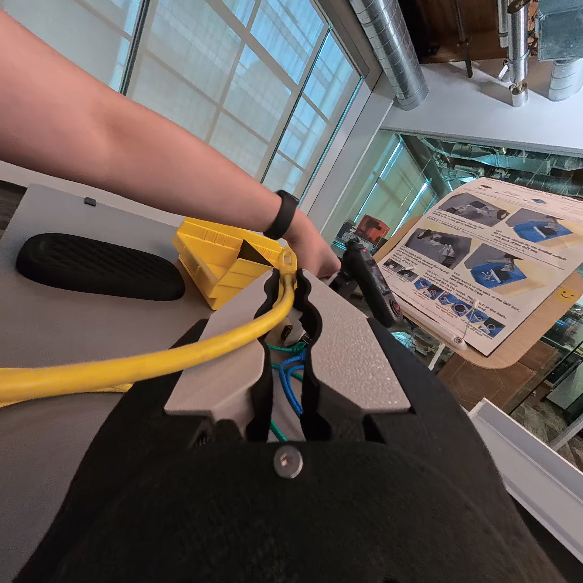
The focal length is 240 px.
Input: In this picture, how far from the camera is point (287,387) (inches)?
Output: 11.4 inches.
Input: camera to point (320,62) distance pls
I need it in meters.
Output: 2.845 meters.
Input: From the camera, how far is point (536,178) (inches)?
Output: 132.0 inches.
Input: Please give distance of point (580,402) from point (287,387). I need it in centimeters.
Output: 669.9 centimeters.
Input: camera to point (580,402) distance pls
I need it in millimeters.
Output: 4281 millimeters.
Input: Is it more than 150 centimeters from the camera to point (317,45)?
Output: Yes.
